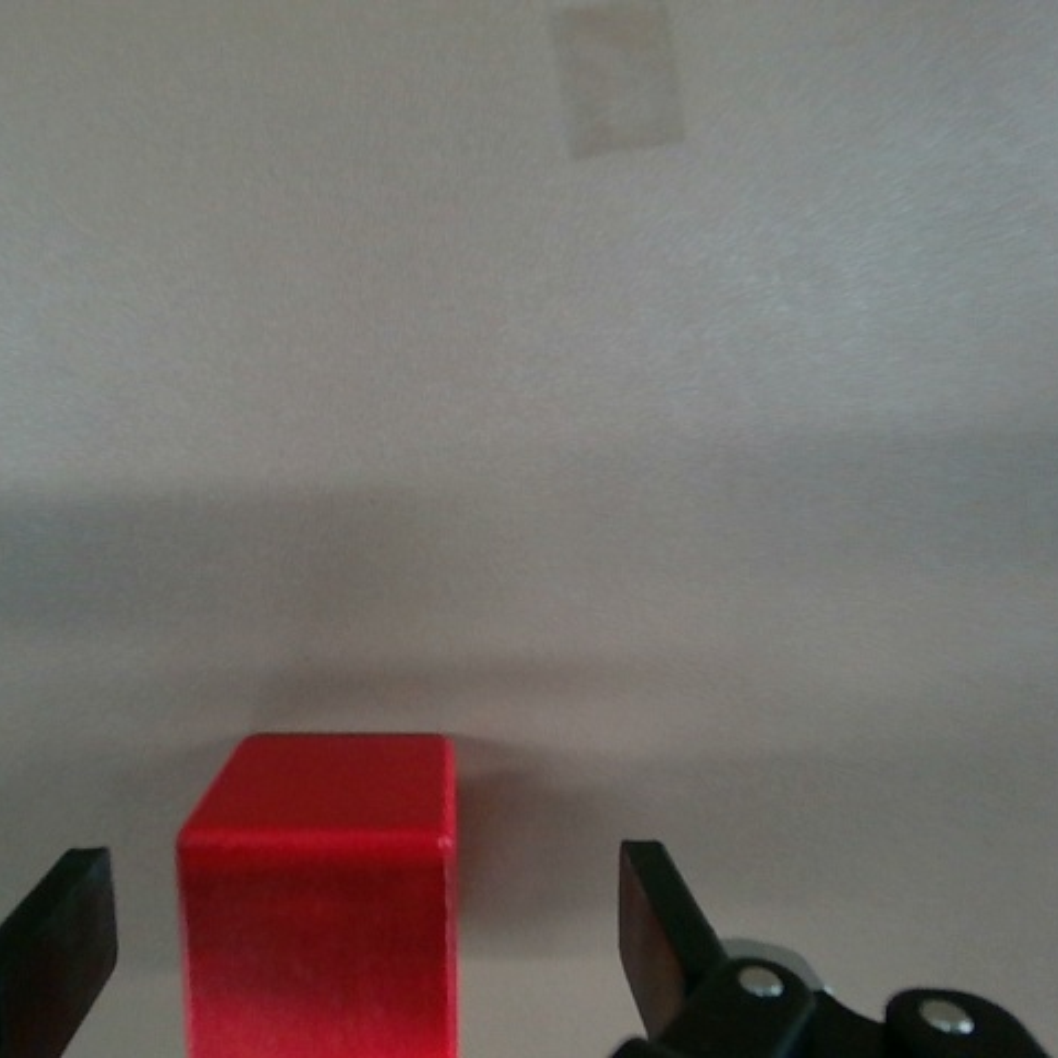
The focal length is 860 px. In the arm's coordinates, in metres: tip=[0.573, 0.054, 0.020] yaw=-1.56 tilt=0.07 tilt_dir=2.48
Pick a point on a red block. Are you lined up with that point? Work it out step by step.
Red block: pixel (314, 893)
Going straight down, the gripper lands at: (372, 861)
Gap right in the picture ≈ -0.008 m
Gap up in the picture ≈ 0.004 m
Picture right, in the arm's axes = (cos(yaw), sin(yaw)) = (cos(-1.56), sin(-1.56)) = (0.011, -1.000)
Picture up, in the arm's axes = (-sin(yaw), cos(yaw)) = (1.000, 0.011)
Move = gap right × picture right + gap up × picture up = -0.008 × (0.011, -1.000) + 0.004 × (1.000, 0.011) = (0.004, 0.008) m
Target = tip + move = (0.573, 0.054) + (0.004, 0.008) = (0.577, 0.062) m
Distance to move = √(0.004² + 0.008²) = 0.009 m
Lined up (within 0.02 m)? 0.009 < 0.02, so yes
